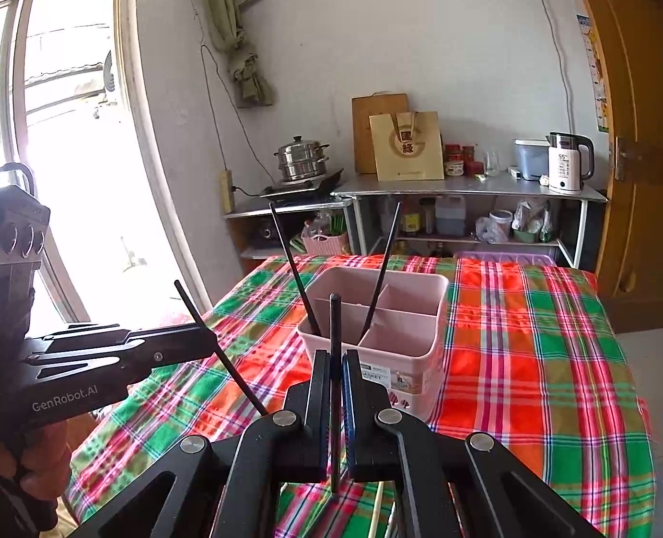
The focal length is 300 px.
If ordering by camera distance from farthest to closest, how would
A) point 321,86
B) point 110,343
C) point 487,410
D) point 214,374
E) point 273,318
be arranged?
point 321,86
point 273,318
point 214,374
point 487,410
point 110,343

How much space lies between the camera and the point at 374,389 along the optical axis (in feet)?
0.311

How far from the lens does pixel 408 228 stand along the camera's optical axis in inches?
60.21

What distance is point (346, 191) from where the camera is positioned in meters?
1.239

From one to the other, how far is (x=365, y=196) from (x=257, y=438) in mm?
1239

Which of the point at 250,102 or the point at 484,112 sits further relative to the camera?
the point at 250,102

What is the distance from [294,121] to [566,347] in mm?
1734

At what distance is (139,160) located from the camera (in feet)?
3.716

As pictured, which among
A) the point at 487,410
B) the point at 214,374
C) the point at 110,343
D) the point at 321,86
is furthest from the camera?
the point at 321,86

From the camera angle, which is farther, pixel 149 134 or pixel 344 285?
pixel 149 134

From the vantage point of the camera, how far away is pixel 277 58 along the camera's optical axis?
4.716 feet

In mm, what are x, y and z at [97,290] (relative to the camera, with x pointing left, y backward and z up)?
(2728, -2631, -206)

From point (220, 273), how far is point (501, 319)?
145.1 centimetres

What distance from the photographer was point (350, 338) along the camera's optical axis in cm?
32.8

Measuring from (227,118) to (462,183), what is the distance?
1.283 m

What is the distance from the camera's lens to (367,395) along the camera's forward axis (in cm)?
9.0

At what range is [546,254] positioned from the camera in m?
1.219

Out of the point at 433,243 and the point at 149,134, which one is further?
the point at 433,243

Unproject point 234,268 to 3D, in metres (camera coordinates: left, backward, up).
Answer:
(0.557, -1.642, 0.009)

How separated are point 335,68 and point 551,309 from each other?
1.586 metres

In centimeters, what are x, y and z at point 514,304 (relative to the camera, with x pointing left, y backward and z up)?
(-31.1, -43.1, -5.6)

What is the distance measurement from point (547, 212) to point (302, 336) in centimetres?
140.9

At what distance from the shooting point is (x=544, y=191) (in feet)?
2.988
